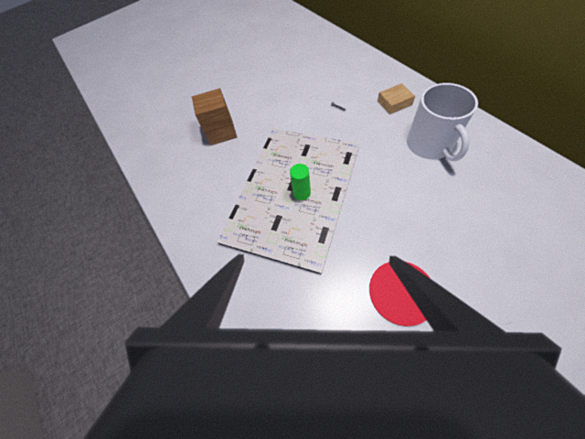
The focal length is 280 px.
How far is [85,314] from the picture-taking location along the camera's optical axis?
52.07 inches

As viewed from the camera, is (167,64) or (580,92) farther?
(167,64)

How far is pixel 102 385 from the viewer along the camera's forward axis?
3.832 ft

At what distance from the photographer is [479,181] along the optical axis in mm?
443

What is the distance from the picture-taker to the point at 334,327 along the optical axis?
36.4 cm

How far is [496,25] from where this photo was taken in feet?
1.744

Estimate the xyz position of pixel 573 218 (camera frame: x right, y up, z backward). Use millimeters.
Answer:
(406, 2, -399)

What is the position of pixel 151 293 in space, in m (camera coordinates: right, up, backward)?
(-0.684, -0.356, -1.337)

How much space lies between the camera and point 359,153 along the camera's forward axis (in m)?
0.495

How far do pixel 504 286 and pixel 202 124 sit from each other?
0.528 m

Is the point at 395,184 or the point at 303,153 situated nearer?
the point at 395,184

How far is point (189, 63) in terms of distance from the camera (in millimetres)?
681

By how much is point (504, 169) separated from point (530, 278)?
0.181 meters

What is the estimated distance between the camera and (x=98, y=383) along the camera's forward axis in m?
1.173

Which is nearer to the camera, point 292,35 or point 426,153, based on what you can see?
point 426,153

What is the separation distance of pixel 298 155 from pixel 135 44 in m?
0.619

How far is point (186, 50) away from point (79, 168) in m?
1.538

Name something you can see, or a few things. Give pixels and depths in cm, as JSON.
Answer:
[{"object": "book", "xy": [284, 216], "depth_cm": 44.0}, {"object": "block", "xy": [214, 116], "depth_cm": 48.9}, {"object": "mug", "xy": [438, 130], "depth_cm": 41.9}, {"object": "coaster", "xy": [393, 297], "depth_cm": 37.0}, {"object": "cylinder", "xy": [301, 181], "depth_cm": 40.4}]
